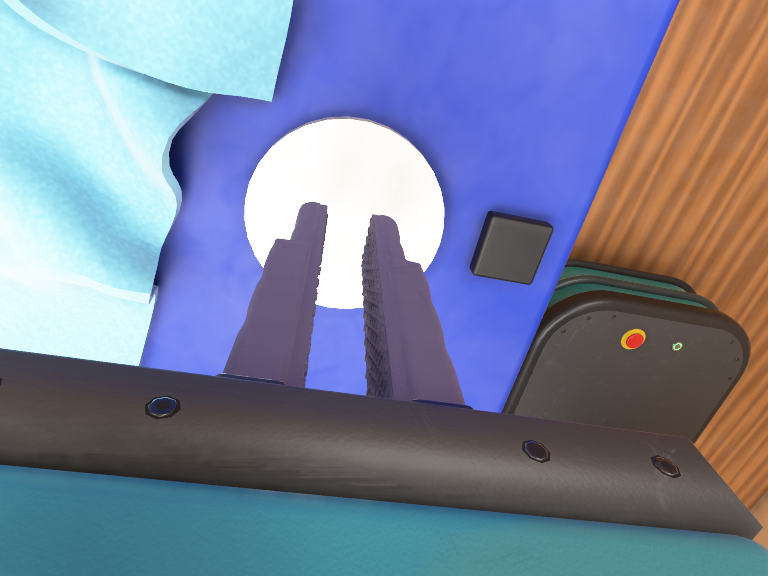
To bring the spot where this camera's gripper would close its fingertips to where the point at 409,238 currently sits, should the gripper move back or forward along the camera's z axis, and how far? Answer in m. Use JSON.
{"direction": "forward", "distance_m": 0.037}

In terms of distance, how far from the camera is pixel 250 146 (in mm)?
225

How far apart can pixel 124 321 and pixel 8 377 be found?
0.692ft

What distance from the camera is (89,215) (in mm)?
213

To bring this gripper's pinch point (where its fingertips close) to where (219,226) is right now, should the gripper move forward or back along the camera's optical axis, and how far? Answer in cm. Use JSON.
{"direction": "forward", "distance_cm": 3.7}

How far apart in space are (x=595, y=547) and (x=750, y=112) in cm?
126.7

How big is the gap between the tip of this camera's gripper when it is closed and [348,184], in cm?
3.5

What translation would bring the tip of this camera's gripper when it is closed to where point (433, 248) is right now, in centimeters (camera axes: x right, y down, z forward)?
(4.3, 0.3, 4.1)

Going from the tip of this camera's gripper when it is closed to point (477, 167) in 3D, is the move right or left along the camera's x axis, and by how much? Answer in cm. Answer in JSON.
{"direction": "right", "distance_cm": 6.4}

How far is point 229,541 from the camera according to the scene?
0.05 metres

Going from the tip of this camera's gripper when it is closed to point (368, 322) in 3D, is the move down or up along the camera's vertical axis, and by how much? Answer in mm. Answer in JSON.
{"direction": "down", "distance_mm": 34}

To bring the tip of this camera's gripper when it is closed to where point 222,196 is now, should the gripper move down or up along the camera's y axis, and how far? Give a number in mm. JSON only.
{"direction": "up", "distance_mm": 22}

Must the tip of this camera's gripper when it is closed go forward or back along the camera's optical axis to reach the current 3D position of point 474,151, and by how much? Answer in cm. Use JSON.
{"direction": "forward", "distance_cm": 2.6}

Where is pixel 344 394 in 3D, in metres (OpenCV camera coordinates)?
(-0.007, 0.018, 0.080)

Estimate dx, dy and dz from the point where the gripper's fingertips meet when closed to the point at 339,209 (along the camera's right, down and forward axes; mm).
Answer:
(-5, -16, 28)

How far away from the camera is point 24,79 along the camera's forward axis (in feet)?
0.66

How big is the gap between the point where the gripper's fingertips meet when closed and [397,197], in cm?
4.2

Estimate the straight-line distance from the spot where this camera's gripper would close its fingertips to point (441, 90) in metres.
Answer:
0.08

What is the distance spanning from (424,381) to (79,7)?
0.19 metres

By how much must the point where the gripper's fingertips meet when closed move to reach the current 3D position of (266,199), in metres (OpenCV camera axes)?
(-0.040, -0.020, 0.023)
